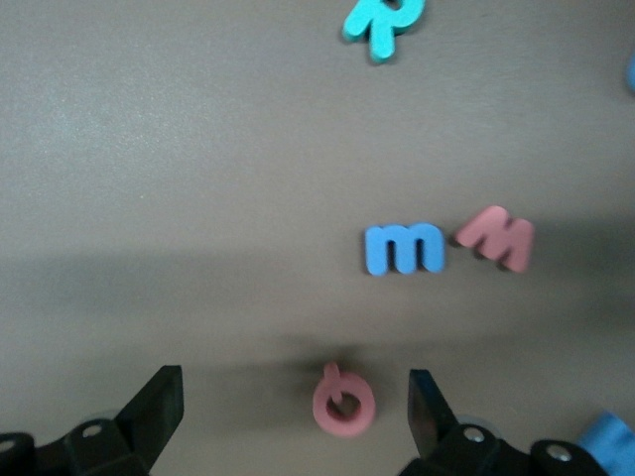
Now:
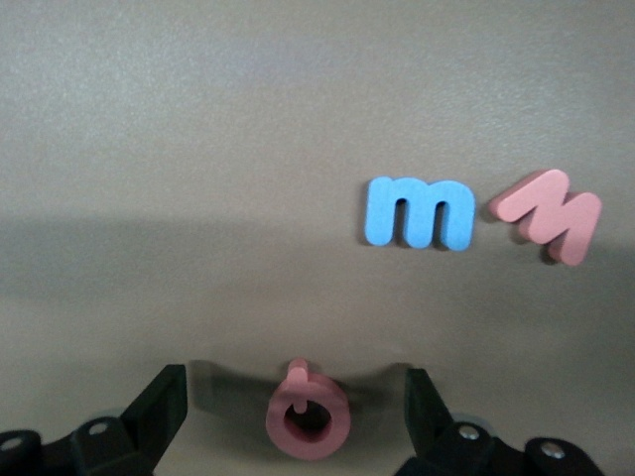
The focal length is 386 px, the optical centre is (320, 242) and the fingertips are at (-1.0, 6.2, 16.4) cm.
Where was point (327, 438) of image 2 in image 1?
[360, 418]
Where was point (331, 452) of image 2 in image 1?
[364, 427]
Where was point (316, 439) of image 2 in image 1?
[351, 419]
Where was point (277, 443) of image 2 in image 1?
[321, 425]
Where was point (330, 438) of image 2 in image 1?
[362, 418]
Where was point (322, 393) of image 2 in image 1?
[351, 385]
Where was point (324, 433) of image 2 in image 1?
[357, 414]
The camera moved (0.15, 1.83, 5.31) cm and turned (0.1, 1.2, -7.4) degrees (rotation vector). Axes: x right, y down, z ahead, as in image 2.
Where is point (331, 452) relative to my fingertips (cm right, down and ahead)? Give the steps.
In image 1: (364, 427)
Lens distortion: small
With the camera's turn undone = (364, 427) rotated by (-0.1, -1.2, 7.4) degrees = (332, 431)
Shift in y = 431 − 452 = -21 px
Pixels from centre = 431 − 242 = 189 px
Depth = (focal length × move down − pixels from centre × move ahead) ÷ shift = (386 × 1.83 − 189 × 5.31) ÷ (-21) = (706.38 − 1003.59) ÷ (-21) = -297.21 ÷ (-21) = 14.2 cm
Right of the camera = (x − centre x) × depth ÷ focal length = (331 − 320) × 14.2 ÷ 386 = 0.4 cm
Down from the camera = (y − centre y) × depth ÷ focal length = (452 − 242) × 14.2 ÷ 386 = 7.7 cm
Offset = (right, down, depth) − fingertips = (0.4, 7.7, 14.2) − (-1.0, 6.2, 16.4) = (1.4, 1.5, -2.2) cm
Between the fingers? maybe
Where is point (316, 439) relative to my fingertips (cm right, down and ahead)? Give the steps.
In image 1: (351, 419)
Lens distortion: small
With the camera's turn undone = (351, 419) rotated by (-0.1, -1.2, 7.4) degrees = (320, 422)
Shift in y = 422 − 439 = -17 px
Pixels from centre = 422 − 242 = 180 px
Depth = (focal length × move down − pixels from centre × move ahead) ÷ shift = (386 × 1.83 − 180 × 5.31) ÷ (-17) = (706.38 − 955.8) ÷ (-17) = -249.42 ÷ (-17) = 14.7 cm
Right of the camera = (x − centre x) × depth ÷ focal length = (316 − 320) × 14.7 ÷ 386 = -0.2 cm
Down from the camera = (y − centre y) × depth ÷ focal length = (439 − 242) × 14.7 ÷ 386 = 7.5 cm
Offset = (right, down, depth) − fingertips = (-0.2, 7.5, 14.7) − (-1.0, 6.2, 16.4) = (0.8, 1.3, -1.7) cm
Between the fingers? maybe
